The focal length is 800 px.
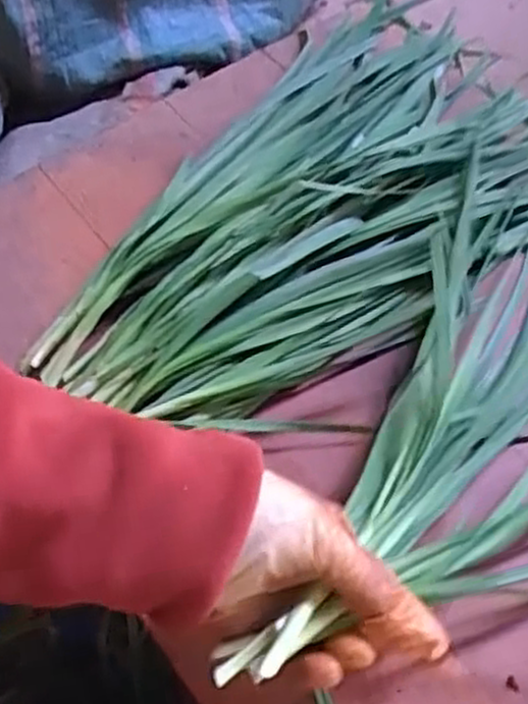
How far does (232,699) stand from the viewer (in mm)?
389

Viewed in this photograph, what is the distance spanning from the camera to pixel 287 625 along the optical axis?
33.4 cm

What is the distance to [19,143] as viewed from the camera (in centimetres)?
95.0

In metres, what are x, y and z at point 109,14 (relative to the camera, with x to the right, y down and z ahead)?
(-0.188, -0.404, 0.947)

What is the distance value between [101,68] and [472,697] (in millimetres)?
835

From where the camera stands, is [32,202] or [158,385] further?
[32,202]

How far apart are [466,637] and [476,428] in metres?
0.108

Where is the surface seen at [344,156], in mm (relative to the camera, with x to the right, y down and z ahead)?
(51, -129, 540)

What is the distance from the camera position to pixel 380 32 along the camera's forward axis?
62.9 cm

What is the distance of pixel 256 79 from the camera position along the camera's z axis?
0.608 m

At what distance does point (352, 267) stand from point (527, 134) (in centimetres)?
19.8

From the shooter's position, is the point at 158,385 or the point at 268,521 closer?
the point at 268,521

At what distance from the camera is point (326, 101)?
578mm

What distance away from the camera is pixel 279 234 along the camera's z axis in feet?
1.594

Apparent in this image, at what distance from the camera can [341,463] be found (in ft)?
1.532

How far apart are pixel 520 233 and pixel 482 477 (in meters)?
0.175

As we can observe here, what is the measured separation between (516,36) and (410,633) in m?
1.032

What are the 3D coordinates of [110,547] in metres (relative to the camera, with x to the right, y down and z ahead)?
(-0.061, 0.077, 0.305)

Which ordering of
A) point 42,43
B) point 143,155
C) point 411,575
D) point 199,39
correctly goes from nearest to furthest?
point 411,575
point 143,155
point 42,43
point 199,39

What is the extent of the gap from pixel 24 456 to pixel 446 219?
1.080ft

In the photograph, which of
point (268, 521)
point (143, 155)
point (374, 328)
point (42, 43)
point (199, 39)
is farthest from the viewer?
point (199, 39)

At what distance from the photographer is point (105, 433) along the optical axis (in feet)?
1.022
